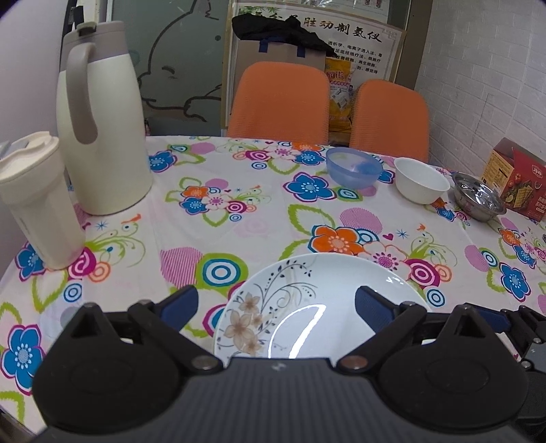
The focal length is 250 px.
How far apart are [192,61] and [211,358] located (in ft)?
5.096

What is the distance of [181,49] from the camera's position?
110.1 cm

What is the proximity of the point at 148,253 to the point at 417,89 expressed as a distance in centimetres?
156.8

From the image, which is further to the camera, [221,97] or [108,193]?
[221,97]

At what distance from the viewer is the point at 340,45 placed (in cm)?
108.9

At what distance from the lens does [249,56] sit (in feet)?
3.223

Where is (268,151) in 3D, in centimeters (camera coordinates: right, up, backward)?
(-2.7, 15.0, -49.1)

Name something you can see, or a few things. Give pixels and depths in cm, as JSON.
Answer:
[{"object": "counter", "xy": [238, 218], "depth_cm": 32.6}]

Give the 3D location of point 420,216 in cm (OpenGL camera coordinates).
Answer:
(23.4, 1.7, -38.4)

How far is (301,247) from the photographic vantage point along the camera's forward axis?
0.981 feet

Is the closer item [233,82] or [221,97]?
[233,82]

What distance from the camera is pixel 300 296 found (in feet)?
0.712

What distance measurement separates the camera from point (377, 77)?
1.212m

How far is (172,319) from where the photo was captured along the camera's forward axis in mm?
105

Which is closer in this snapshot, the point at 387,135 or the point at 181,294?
the point at 181,294

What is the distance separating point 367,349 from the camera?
6.6 centimetres

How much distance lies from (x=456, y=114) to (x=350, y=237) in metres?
1.046

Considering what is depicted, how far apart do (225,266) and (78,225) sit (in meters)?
0.194
